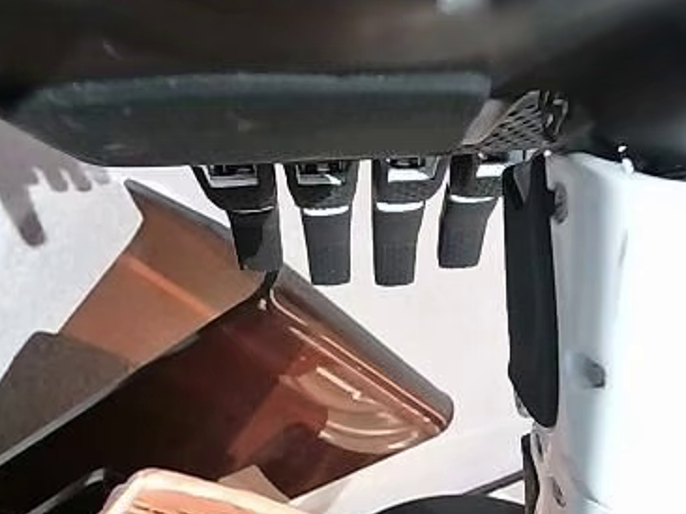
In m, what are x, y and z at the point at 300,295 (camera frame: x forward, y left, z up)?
(0.416, 0.029, -0.026)

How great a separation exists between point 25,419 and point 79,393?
5.9 centimetres

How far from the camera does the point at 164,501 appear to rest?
34.7 centimetres

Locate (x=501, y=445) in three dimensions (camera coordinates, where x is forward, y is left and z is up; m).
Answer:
(1.309, -0.354, -0.419)

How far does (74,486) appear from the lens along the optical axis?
0.421 metres

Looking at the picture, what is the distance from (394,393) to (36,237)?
15.70 inches

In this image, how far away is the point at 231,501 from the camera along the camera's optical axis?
14.11 inches

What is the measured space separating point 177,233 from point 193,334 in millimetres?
324

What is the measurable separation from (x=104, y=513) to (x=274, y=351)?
159mm

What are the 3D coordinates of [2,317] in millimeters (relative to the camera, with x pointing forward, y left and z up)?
(617, 341, -62)

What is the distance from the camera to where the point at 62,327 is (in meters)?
0.656

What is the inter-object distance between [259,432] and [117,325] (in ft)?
0.841

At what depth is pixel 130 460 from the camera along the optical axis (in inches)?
20.95

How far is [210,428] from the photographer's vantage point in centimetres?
51.4

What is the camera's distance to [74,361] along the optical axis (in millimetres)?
666

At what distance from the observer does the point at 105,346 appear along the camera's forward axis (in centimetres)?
68.7

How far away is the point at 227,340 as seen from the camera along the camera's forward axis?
0.429 m
